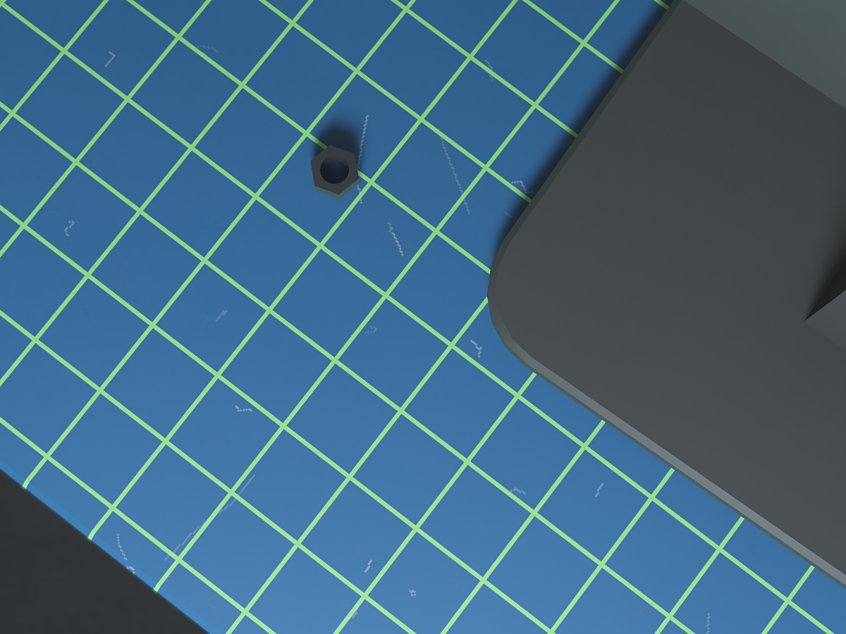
Query: What's the depth to the nut at (330, 157)? Reply in plain English.
Result: The nut at (330, 157) sits 556 mm from the camera.
Query: What distance separates the spot at pixel (809, 539) from the camera? Reply in plain English.
Result: The distance from the camera to the spot at pixel (809, 539) comes out to 536 mm.
Query: I need the actual distance from the spot at pixel (271, 524) to the nut at (330, 157), not the on-screen one. Reply in plain English.
Result: The straight-line distance between the spot at pixel (271, 524) and the nut at (330, 157) is 106 mm.
Query: Report the depth value at the spot at pixel (661, 206). Reply in plain English.
Result: The estimated depth of the spot at pixel (661, 206) from the camera is 551 mm.
